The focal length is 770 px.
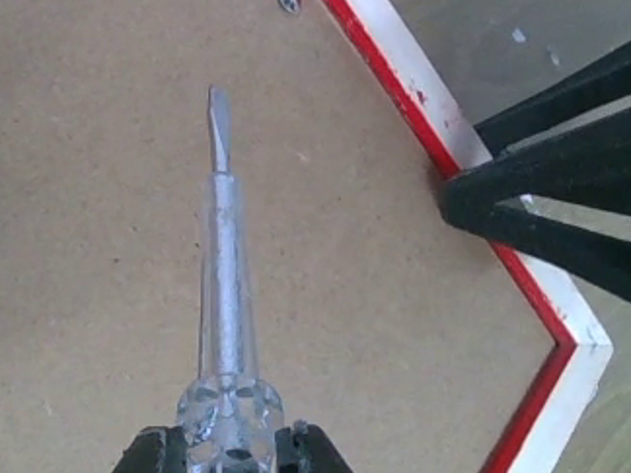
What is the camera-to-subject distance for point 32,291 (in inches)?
6.62

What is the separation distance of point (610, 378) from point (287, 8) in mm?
191

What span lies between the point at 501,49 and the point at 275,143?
0.127 meters

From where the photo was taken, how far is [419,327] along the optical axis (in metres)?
0.235

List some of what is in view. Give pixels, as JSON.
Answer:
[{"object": "clear-handled flat screwdriver", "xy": [228, 289]}]

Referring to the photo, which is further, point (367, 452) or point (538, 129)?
point (538, 129)

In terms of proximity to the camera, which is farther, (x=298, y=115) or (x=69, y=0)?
(x=298, y=115)

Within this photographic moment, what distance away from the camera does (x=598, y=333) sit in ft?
0.900

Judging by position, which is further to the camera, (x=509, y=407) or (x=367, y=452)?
(x=509, y=407)

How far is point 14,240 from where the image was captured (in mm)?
166

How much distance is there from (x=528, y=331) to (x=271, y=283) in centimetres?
10.5

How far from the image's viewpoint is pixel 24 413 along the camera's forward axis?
0.165 meters

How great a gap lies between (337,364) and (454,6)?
14.6cm

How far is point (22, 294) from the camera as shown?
167 mm

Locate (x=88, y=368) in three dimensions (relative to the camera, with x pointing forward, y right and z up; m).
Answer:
(0.174, -0.053, -0.031)

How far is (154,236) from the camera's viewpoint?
0.184 metres

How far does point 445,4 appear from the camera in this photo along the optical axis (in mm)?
280

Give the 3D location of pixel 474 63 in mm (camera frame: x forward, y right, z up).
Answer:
(285, 58, 64)
